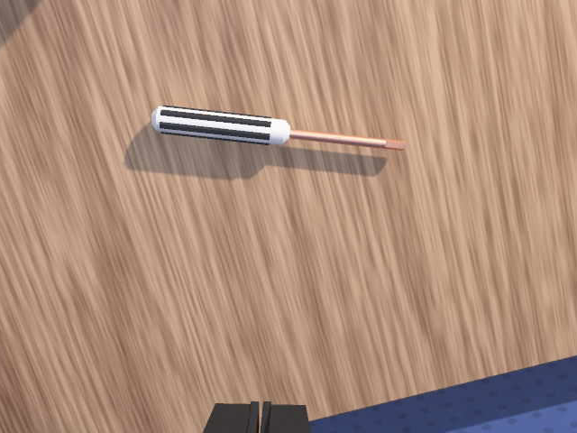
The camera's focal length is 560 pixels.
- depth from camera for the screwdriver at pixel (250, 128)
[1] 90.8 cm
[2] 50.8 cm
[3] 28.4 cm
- [3] 28.4 cm
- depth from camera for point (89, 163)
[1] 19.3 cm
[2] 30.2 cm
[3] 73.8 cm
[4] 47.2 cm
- [2] 30.2 cm
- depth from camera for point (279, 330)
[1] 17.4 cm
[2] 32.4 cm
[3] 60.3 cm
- [2] 32.4 cm
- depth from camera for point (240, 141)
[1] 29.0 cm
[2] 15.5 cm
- [1] 29.0 cm
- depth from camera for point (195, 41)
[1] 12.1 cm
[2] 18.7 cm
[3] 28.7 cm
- [3] 28.7 cm
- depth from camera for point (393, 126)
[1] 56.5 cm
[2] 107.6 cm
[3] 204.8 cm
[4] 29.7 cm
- [4] 29.7 cm
